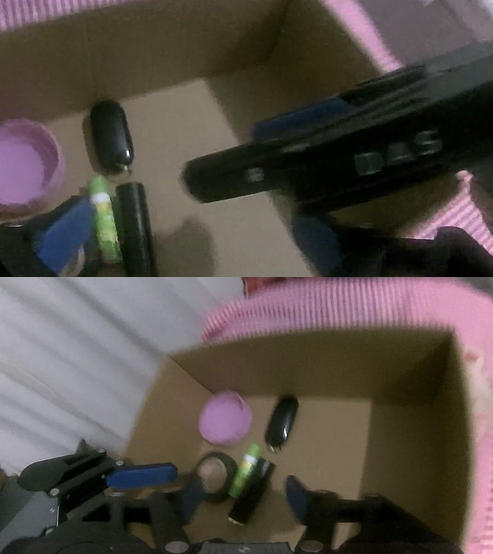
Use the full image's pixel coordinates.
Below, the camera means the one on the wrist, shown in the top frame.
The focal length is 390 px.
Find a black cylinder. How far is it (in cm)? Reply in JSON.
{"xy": [139, 241], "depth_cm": 24.3}
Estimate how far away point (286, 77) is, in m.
0.35
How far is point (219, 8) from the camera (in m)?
0.29
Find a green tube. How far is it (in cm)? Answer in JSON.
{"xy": [105, 220], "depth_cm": 25.1}
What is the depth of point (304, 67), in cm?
32.3
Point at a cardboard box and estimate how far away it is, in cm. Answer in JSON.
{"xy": [108, 42], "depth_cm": 26.8}
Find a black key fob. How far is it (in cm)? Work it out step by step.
Pixel: (113, 138)
Endpoints: (91, 140), (130, 133)
Span in pixels = √((130 − 91)² + (140 − 133)²) = 40 px
Actual span ≈ 3.1 cm
Distance from the camera = focal length × actual span ÷ span in pixels = 390 × 3.1 ÷ 40 = 30.2 cm
